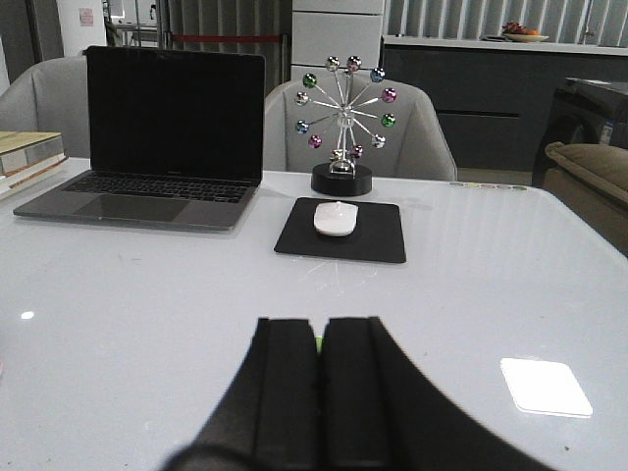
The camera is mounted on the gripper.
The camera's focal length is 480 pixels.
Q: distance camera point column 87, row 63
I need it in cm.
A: ~80.6 centimetres
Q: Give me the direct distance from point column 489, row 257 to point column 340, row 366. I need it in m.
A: ~0.562 metres
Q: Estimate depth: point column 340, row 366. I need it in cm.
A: ~10.0 centimetres
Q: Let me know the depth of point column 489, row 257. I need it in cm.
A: ~61.6 centimetres
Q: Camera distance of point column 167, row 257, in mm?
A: ~577 millimetres
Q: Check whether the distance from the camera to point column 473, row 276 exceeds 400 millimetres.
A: Yes
